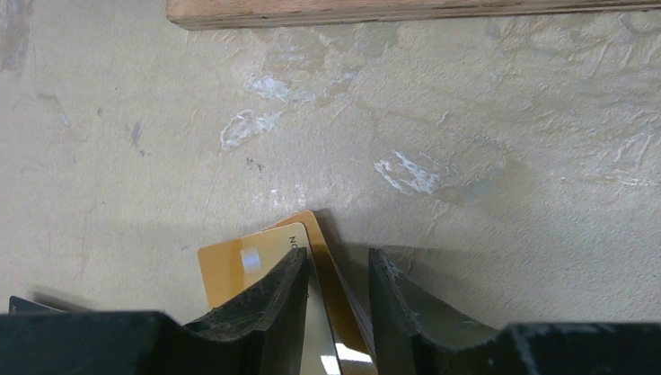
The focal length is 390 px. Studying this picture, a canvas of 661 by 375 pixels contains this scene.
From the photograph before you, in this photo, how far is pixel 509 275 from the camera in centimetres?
13.4

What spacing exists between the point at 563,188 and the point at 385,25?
0.088 metres

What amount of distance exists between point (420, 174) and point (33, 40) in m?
0.233

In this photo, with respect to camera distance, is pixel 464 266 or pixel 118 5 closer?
pixel 464 266

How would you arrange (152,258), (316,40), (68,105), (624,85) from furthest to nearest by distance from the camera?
(68,105), (152,258), (316,40), (624,85)

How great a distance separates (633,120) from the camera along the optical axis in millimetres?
120

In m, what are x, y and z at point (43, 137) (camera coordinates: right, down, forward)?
(-0.162, -0.028, 0.225)

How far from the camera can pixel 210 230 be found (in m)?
0.182

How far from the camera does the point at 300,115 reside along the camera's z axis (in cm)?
16.4

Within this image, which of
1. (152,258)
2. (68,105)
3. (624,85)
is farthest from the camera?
(68,105)

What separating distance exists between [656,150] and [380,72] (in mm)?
95

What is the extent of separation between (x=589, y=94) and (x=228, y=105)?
0.464ft

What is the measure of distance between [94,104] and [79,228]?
0.067m

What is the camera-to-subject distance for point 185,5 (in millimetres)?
169

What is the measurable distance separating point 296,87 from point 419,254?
85 mm

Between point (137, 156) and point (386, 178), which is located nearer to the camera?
point (386, 178)

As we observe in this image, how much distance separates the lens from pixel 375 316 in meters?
0.115

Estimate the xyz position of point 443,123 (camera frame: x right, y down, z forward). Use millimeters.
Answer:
(41, -23, 142)

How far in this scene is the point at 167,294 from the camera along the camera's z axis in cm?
19.2

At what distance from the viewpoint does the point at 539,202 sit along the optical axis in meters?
0.130

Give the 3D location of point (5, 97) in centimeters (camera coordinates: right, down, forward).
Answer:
(-19.3, -5.3, 23.7)

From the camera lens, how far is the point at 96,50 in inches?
8.21
